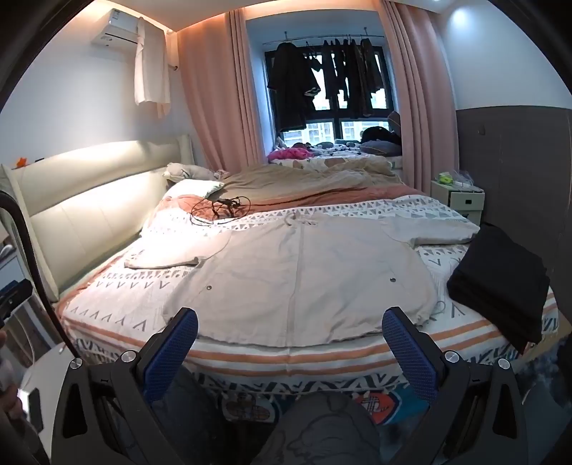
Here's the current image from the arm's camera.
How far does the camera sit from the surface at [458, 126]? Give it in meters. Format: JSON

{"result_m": 1.37}

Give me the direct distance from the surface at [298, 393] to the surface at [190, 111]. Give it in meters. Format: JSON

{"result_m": 2.24}

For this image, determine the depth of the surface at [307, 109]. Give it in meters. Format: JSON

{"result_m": 2.02}

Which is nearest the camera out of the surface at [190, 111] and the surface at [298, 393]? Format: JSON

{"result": "surface at [298, 393]"}

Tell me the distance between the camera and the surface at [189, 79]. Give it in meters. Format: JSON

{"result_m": 1.47}

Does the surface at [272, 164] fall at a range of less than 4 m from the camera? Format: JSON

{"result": true}

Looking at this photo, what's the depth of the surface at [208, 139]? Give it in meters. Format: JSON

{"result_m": 1.74}

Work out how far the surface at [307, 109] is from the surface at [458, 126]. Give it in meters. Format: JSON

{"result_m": 1.58}

